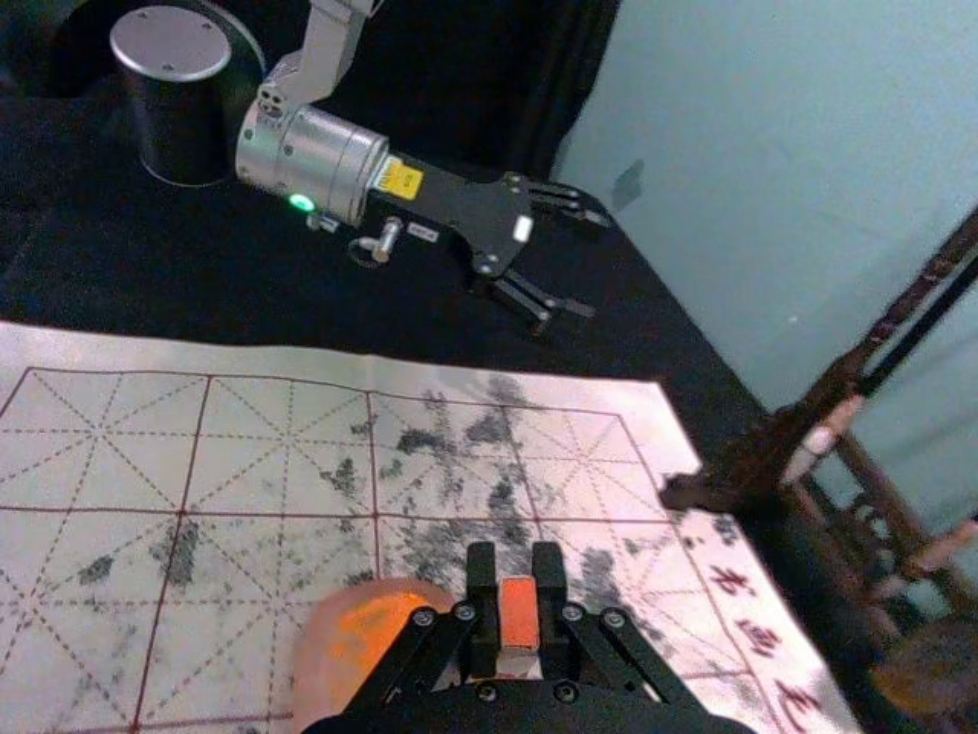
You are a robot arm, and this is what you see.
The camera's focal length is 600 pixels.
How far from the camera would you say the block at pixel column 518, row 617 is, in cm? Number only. 14.0
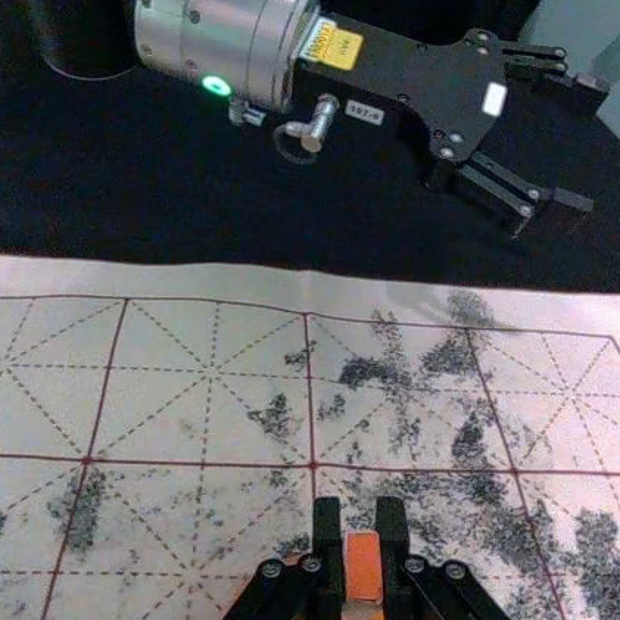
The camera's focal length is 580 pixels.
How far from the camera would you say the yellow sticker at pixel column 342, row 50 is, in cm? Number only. 26.7
